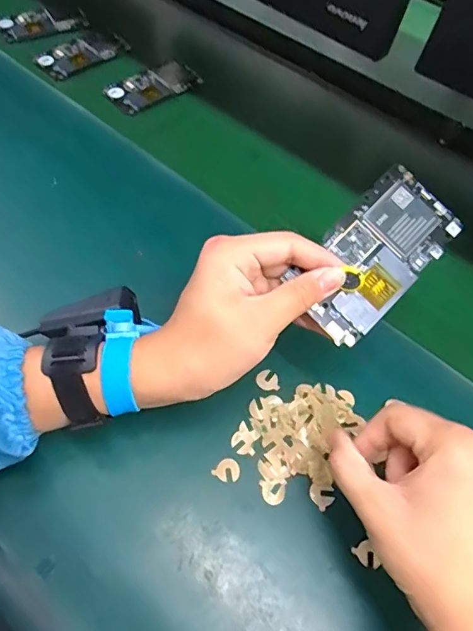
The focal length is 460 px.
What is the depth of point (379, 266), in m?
0.317
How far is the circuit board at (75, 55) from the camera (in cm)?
63.1
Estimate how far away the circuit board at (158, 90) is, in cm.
59.9
